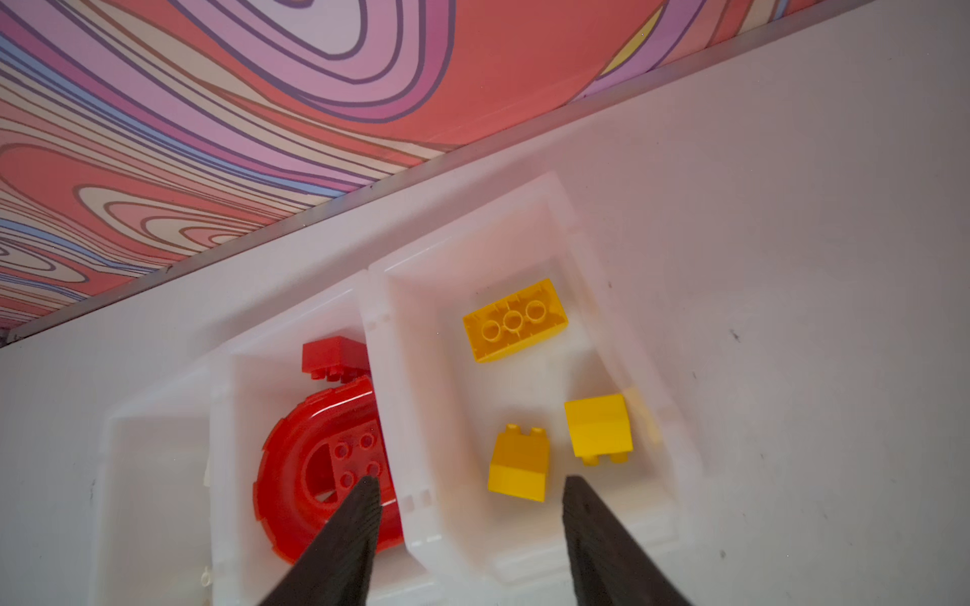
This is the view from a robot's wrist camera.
Which would be the incorrect pick if the instruction was 'take the one on the left in this view', the small red brick seen at (334, 356) or the long brick seen at (514, 319)? Return JSON.
=> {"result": "the long brick"}
For someone opposite the camera, to bring the long brick seen at (514, 319) closer to the small red brick seen at (334, 356), should I say move it to your right or left? Return JSON.
=> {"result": "right"}
